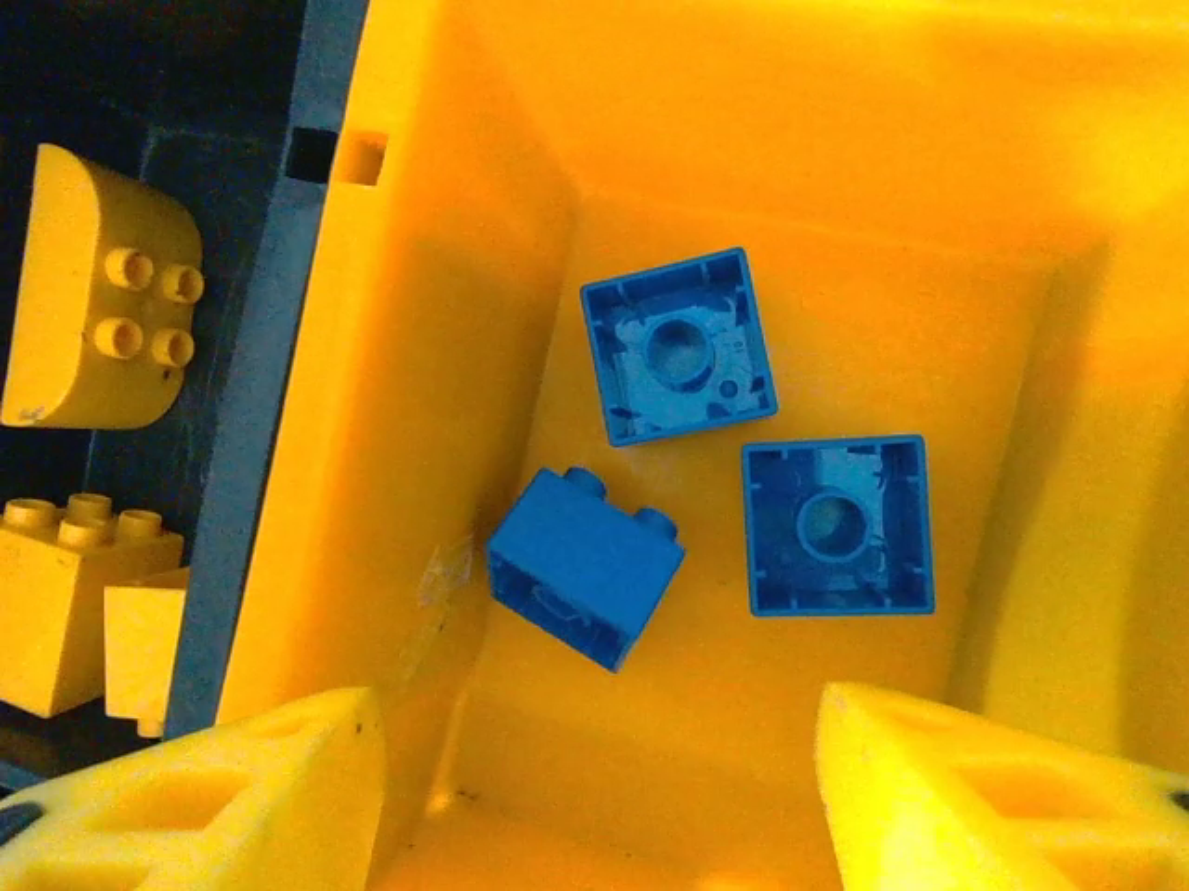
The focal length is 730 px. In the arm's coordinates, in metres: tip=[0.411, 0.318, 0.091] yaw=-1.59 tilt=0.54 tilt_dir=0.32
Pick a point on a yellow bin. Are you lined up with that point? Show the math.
Yellow bin: pixel (467, 281)
Where the gripper would land: (656, 624)
Gap right in the image: about -0.023 m
Gap up in the image: about 0.063 m
Image right, in the arm's axes = (cos(yaw), sin(yaw)) = (cos(-1.59), sin(-1.59)) = (-0.019, -1.000)
Image up, in the arm's axes = (-sin(yaw), cos(yaw)) = (1.000, -0.019)
Move = gap right * image right + gap up * image up = -0.023 * (-0.019, -1.000) + 0.063 * (1.000, -0.019) = (0.063, 0.022) m
New position = tip + move = (0.411, 0.318) + (0.063, 0.022) = (0.474, 0.340) m
Length of the move = sqrt(0.063^2 + 0.022^2) = 0.067 m
Lined up (within 0.02 m)? 0.067 >= 0.02, so no
